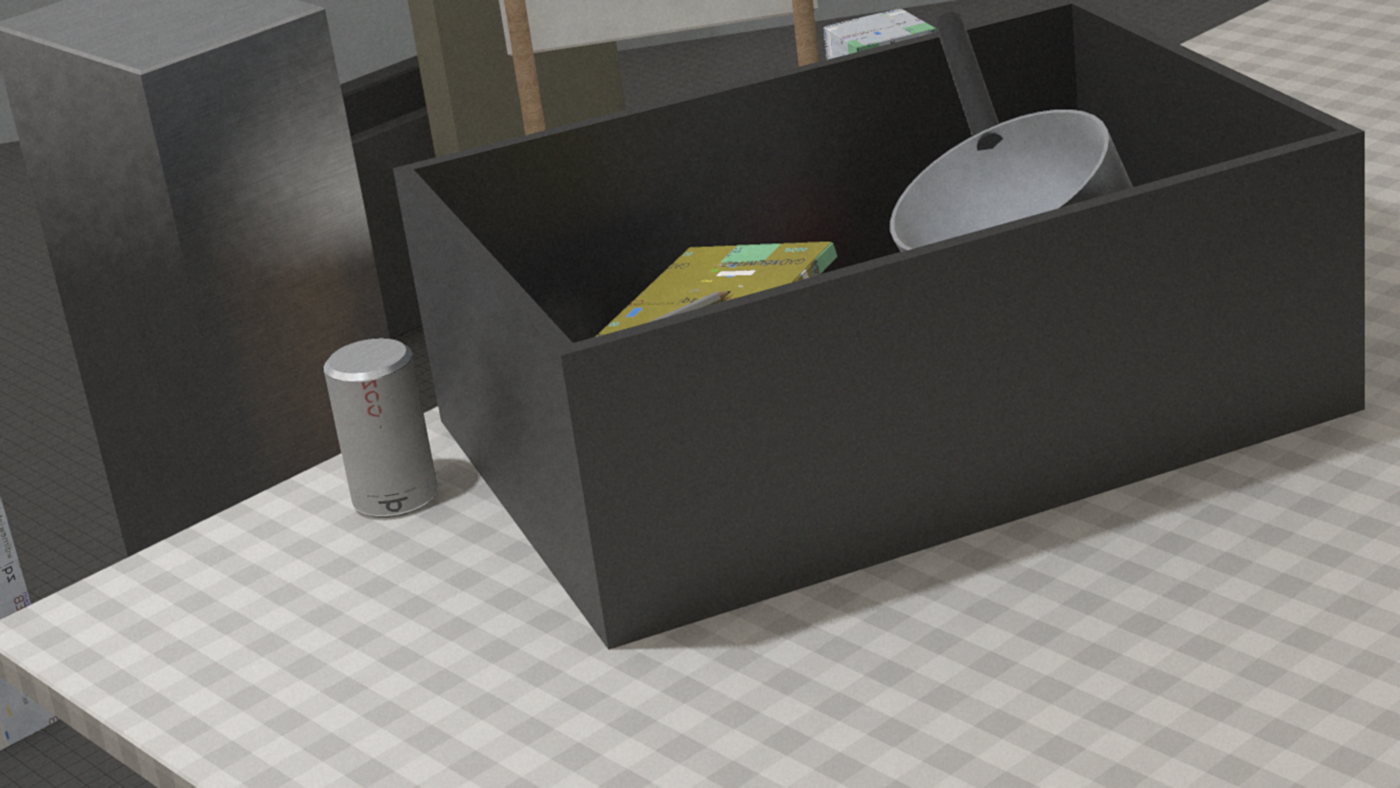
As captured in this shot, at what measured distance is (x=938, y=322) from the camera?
1.64 meters

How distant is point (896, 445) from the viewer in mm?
1661

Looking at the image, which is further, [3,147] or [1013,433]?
[3,147]

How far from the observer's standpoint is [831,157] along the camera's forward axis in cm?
200.5

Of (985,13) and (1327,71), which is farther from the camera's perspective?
(985,13)

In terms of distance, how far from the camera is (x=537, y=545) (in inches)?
69.20

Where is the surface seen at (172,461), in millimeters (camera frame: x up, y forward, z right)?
(-90, 3261, -704)

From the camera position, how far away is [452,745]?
155.7 centimetres

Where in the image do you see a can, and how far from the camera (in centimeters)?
[381, 427], 180.2 centimeters

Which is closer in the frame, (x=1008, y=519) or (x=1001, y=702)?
(x=1001, y=702)

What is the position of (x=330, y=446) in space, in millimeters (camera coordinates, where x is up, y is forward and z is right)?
(-69, 3228, -488)

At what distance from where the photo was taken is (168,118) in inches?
115.55

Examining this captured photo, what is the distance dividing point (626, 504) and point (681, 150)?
0.44 m

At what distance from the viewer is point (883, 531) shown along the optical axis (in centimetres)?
168.4

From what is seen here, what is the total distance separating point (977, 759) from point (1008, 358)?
31.5cm

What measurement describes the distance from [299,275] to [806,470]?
1.61 metres

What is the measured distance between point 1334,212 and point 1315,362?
115 mm

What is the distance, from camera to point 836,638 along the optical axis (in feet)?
5.30
